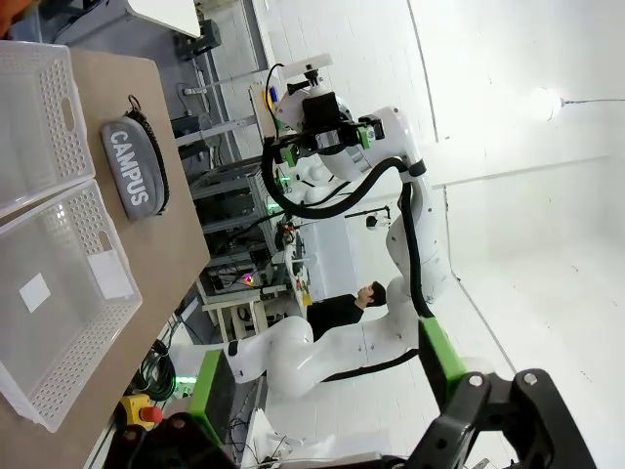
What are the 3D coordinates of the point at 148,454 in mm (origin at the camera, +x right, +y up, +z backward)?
(-48, -63, -82)

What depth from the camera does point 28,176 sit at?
37.9 centimetres

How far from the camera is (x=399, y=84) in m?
3.791

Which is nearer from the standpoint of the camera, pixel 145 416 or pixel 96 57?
pixel 96 57

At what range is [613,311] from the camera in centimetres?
276.8

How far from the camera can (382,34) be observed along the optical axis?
11.731 ft

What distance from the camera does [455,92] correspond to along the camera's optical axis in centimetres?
371.4

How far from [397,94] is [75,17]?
343.0 cm

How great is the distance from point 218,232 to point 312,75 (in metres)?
2.204

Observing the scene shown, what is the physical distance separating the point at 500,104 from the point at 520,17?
3.951ft

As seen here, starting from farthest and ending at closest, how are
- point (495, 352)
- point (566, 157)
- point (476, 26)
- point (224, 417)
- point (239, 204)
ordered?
1. point (566, 157)
2. point (476, 26)
3. point (495, 352)
4. point (239, 204)
5. point (224, 417)

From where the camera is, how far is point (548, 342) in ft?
9.367

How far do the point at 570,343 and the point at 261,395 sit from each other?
3142 millimetres

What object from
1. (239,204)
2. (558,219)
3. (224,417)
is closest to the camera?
(224,417)

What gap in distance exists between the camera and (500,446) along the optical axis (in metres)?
1.813

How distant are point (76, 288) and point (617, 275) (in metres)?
4.948

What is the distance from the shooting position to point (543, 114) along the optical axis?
8.965ft

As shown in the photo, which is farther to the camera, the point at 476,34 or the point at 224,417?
the point at 476,34

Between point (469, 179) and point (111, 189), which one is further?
point (469, 179)

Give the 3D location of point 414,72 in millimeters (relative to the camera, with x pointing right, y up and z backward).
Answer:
(1180, 1947, -3710)

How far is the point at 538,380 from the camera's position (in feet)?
0.280

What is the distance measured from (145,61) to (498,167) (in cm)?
426.7

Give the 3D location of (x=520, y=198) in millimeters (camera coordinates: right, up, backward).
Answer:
(2725, 540, -4090)
